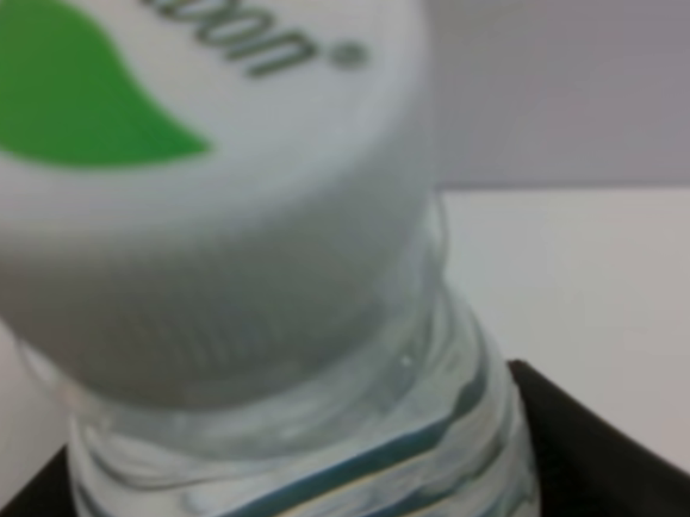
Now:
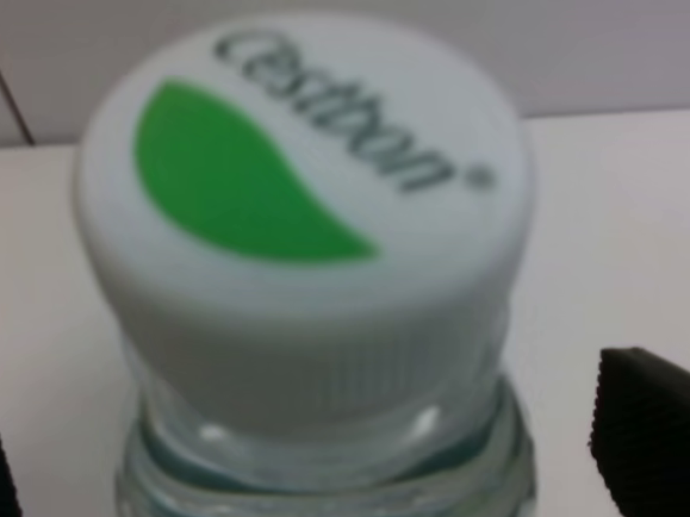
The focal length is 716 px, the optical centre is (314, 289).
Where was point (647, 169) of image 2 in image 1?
[586, 250]
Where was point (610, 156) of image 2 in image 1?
[554, 236]
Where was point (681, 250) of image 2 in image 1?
[613, 327]
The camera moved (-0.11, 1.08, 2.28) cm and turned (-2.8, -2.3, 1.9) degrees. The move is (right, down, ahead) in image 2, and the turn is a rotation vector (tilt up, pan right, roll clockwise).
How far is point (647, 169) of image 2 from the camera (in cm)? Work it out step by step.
Match in image 1: (586, 250)
Lens distortion: small
Without the rotation = (586, 250) rotated by (2.8, 2.3, -1.9) degrees = (619, 204)
Disparity in y = 204 - 169 = 35 px
Pixels from centre = 204 - 289 = -85 px
Depth = (focal length * move down - pixels from centre * move ahead) / disparity = (716 * 1.08 - (-85) * 2.28) / 35 = (773.28 - (-193.8)) / 35 = 967.08 / 35 = 27.6 cm
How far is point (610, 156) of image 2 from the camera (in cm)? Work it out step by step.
Match in image 1: (554, 236)
Lens distortion: small
Without the rotation = (554, 236) rotated by (2.8, 2.3, -1.9) degrees = (585, 191)
Disparity in y = 191 - 156 = 35 px
Pixels from centre = 191 - 289 = -98 px
Depth = (focal length * move down - pixels from centre * move ahead) / disparity = (716 * 1.08 - (-98) * 2.28) / 35 = (773.28 - (-223.44)) / 35 = 996.72 / 35 = 28.5 cm
